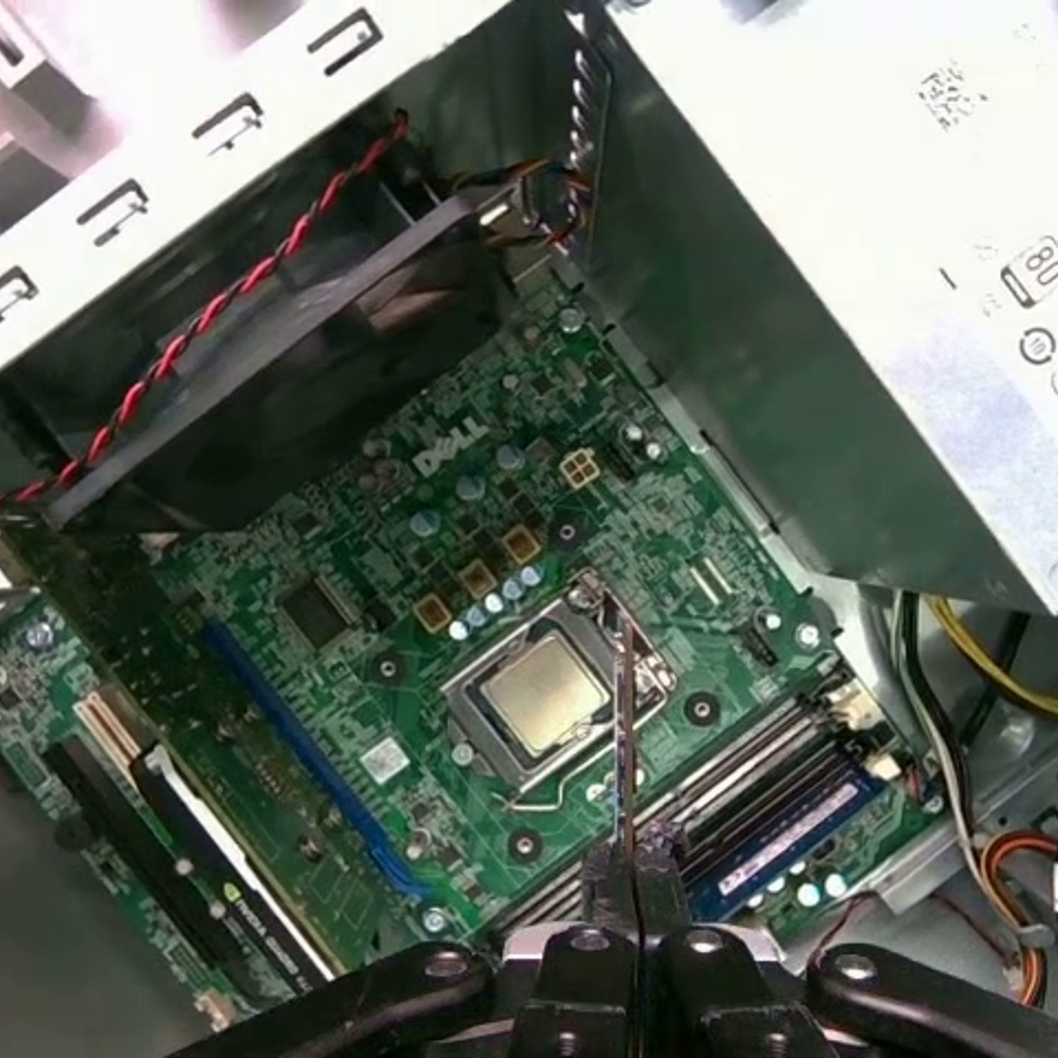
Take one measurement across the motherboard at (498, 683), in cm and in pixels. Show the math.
Physical span ≈ 24.6 cm
Opposite edges: (104, 875), (768, 552)
Span in the image = √((768 − 104)² + (875 − 552)²) = 738 px
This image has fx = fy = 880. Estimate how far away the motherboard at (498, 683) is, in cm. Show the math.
Depth = focal length × physical span ÷ span in the image = 880 × 24.6 ÷ 738 = 29.3 cm
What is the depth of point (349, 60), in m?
0.134
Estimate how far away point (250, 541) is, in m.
0.288
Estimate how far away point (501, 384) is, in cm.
28.1
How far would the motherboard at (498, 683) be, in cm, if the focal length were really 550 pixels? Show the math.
Depth = focal length × physical span ÷ span in the image = 550 × 24.6 ÷ 738 = 18.3 cm
